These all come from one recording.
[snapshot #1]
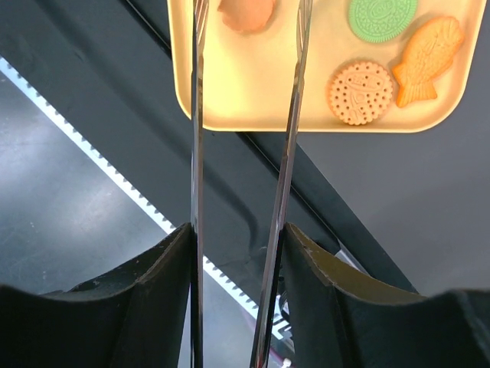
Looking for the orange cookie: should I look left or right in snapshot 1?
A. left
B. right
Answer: B
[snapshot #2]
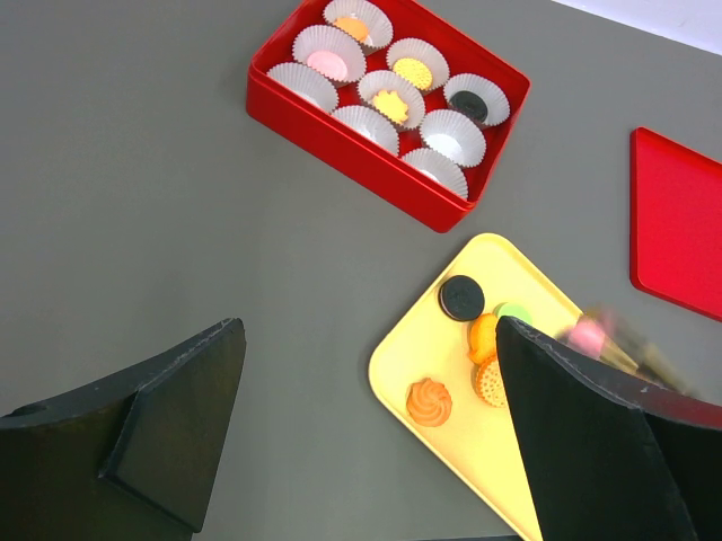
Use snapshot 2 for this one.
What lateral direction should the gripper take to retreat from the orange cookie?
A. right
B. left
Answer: B
